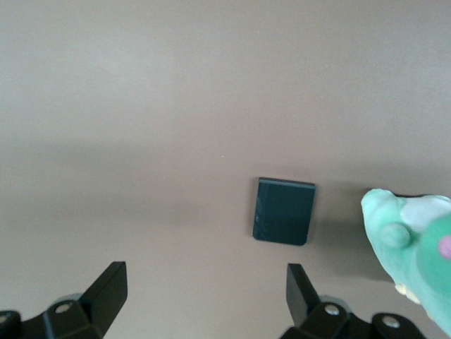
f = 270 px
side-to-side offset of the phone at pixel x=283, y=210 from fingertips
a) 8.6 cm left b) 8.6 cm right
b

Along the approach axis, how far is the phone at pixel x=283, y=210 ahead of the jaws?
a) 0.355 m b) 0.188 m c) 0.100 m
b

